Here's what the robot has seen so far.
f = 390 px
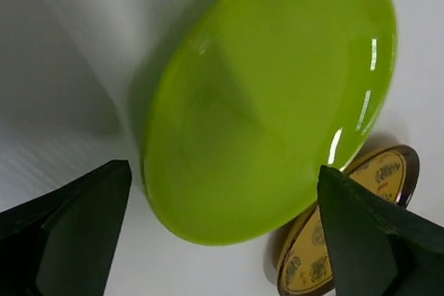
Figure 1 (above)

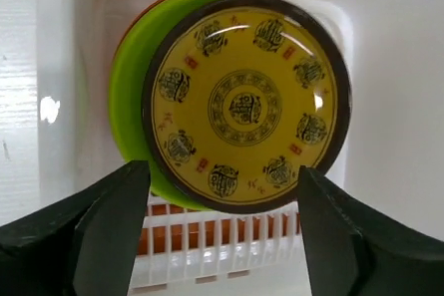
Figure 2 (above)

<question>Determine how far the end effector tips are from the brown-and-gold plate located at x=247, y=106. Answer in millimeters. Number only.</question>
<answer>139</answer>
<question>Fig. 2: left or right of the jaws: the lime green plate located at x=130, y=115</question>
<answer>left</answer>
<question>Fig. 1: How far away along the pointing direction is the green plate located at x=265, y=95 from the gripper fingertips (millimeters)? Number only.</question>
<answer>47</answer>
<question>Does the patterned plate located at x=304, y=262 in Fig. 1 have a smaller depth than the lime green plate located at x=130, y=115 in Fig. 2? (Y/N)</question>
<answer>N</answer>
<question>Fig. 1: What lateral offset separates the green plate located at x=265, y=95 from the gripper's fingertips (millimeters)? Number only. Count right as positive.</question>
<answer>+19</answer>
